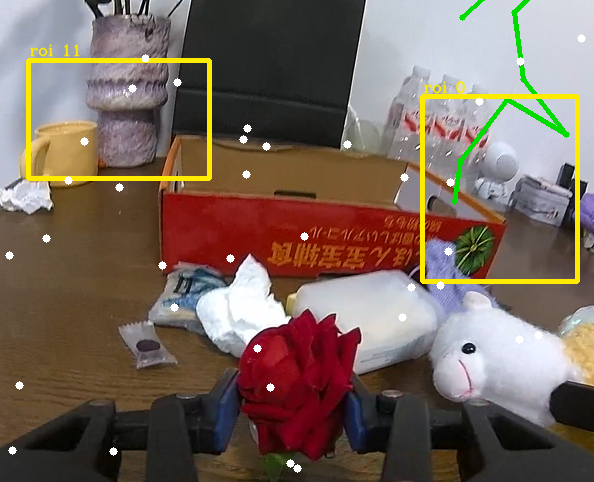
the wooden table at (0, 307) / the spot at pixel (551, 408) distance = 34.8 cm
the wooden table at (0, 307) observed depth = 23.3 cm
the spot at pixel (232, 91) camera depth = 54.7 cm
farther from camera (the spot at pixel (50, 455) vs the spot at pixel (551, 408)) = the spot at pixel (551, 408)
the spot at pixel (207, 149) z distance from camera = 48.6 cm
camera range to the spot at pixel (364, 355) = 21.9 cm
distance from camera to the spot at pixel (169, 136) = 64.9 cm
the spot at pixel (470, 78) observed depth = 67.2 cm
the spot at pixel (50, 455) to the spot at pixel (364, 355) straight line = 18.4 cm
